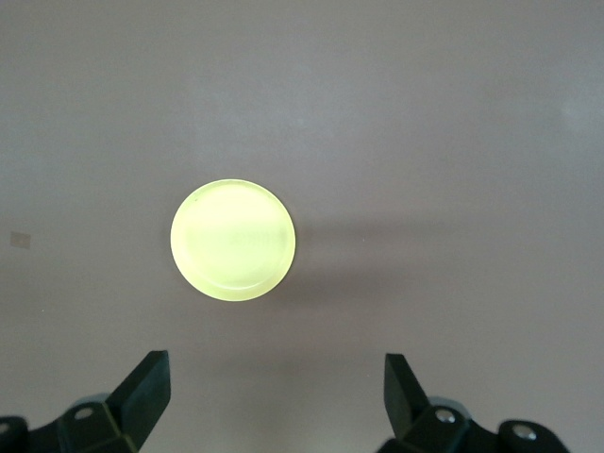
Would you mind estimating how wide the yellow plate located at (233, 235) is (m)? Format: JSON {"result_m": 0.186}
